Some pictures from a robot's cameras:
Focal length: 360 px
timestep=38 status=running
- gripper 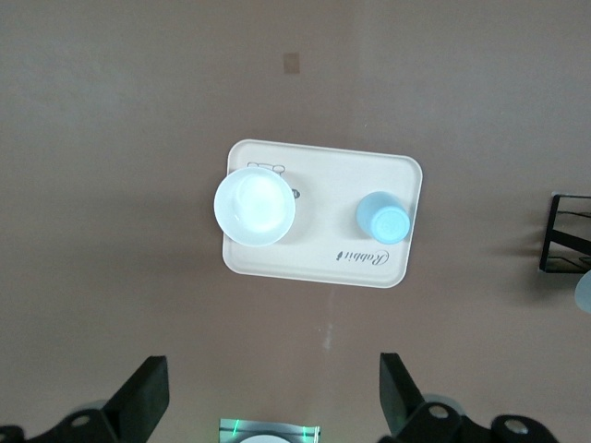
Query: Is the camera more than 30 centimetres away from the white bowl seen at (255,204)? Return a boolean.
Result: True
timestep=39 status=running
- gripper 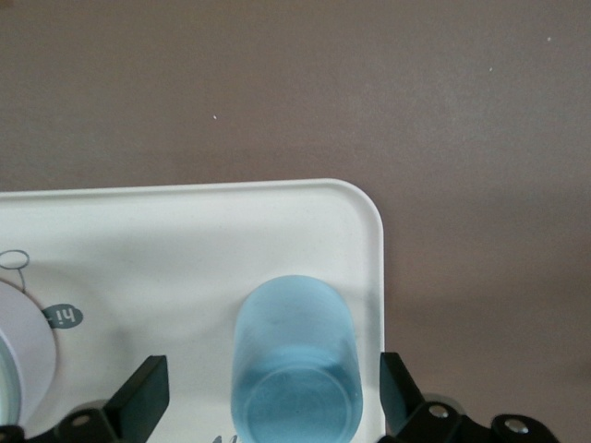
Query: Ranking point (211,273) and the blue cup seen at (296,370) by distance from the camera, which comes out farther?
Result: Point (211,273).
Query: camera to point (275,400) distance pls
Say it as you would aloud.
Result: Fourteen centimetres.
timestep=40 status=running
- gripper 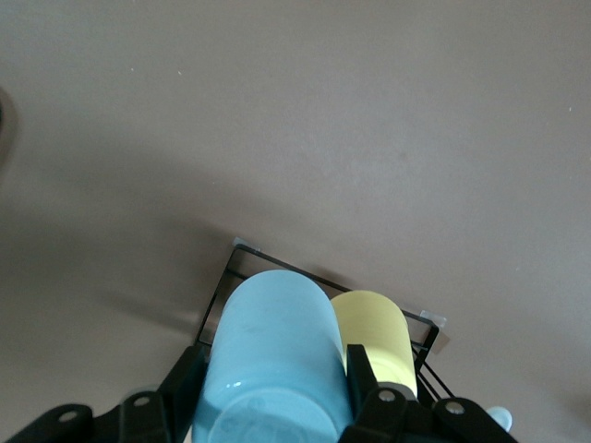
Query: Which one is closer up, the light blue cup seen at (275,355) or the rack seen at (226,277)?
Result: The light blue cup.
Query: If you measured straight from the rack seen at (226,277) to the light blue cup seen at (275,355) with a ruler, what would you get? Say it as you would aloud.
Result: Twenty-four centimetres.
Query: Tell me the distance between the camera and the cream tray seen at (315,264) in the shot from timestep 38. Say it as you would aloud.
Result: Sixty centimetres.
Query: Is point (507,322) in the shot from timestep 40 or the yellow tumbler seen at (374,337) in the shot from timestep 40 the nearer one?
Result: The yellow tumbler seen at (374,337) in the shot from timestep 40.
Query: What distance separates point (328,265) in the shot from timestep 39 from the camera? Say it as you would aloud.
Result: Twenty-two centimetres.
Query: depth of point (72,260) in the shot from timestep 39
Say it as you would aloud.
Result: Twenty-two centimetres.
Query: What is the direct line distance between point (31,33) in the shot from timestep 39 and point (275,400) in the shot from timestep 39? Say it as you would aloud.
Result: Twenty-four centimetres.
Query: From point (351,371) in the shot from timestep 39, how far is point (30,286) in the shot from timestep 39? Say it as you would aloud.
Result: Twenty centimetres.
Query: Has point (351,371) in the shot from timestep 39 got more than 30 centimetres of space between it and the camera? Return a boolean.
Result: False
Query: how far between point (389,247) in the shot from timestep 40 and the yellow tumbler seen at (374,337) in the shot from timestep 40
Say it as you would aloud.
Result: Fifteen centimetres.
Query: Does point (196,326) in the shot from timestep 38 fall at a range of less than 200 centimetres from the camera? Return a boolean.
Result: True
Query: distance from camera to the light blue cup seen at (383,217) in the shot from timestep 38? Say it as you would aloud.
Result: Forty-nine centimetres.
